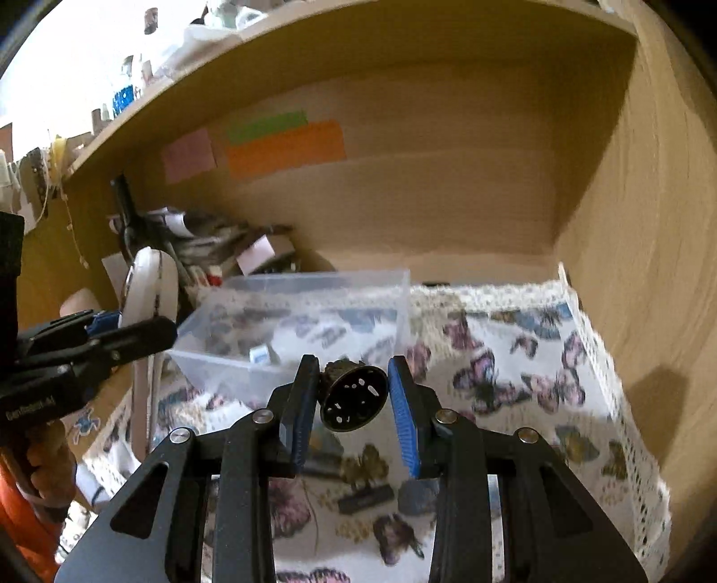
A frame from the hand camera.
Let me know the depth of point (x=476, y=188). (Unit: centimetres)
The picture puts point (x=476, y=188) at a depth of 34.4 cm.
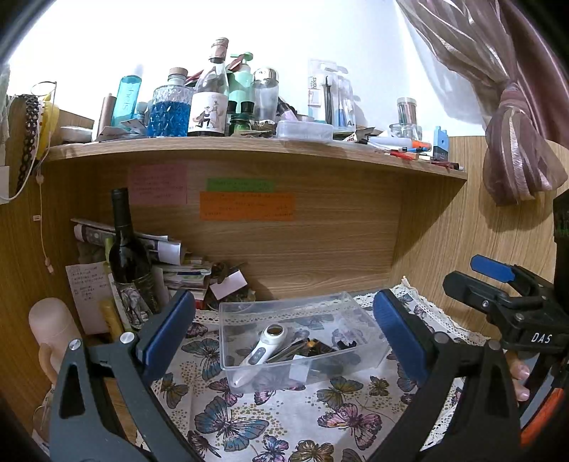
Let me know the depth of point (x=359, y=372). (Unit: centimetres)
The picture puts point (x=359, y=372) at a depth of 29.5 cm.
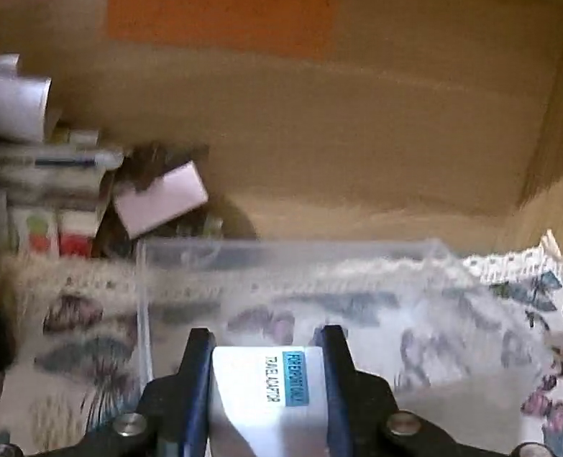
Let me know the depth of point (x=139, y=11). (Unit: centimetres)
The picture puts point (x=139, y=11) at a depth of 33.1 cm.
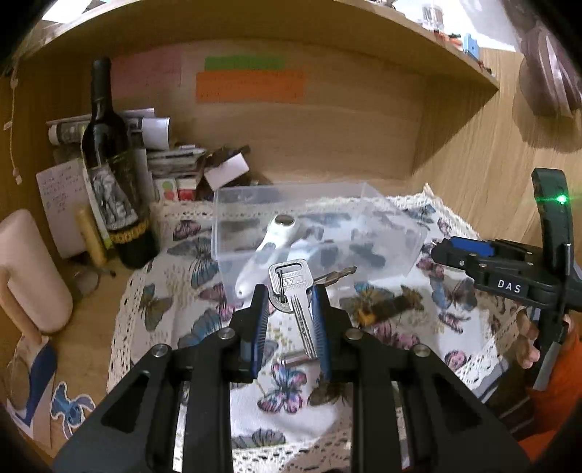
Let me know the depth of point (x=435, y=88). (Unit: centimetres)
The picture puts point (x=435, y=88) at a depth of 36.5 cm.
